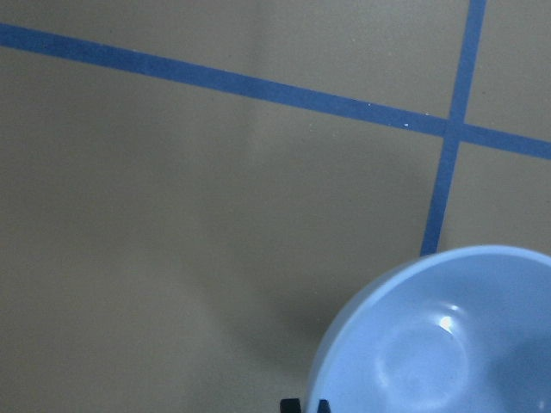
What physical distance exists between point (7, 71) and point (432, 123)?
0.691 feet

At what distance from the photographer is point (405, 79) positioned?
0.696 ft

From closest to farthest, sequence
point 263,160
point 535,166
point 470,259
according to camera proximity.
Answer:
point 470,259, point 263,160, point 535,166

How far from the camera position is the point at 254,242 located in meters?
0.21

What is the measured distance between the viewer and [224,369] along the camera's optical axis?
214 mm

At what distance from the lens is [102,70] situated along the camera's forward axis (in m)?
0.19

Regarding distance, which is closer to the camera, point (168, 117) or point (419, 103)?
point (168, 117)

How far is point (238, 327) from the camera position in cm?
21.3

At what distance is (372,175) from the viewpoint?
216mm

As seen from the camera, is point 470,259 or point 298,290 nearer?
point 470,259

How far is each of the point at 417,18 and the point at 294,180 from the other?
10.7 cm

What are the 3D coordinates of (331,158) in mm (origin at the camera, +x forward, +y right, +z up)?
(211, 30, 26)

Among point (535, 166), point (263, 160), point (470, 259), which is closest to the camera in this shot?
point (470, 259)

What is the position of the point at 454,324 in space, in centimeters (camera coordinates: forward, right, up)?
(19.6, 8.8, -5.7)

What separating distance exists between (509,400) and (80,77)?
0.26 metres

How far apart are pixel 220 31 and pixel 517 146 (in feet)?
0.58

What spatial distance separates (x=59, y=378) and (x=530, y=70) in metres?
0.30

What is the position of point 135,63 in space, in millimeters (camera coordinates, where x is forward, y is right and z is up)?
(188, -66, 68)

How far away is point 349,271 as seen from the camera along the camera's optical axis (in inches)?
8.66

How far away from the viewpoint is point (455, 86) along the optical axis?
218mm

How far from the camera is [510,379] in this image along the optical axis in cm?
19.3

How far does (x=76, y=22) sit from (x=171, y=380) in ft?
0.59
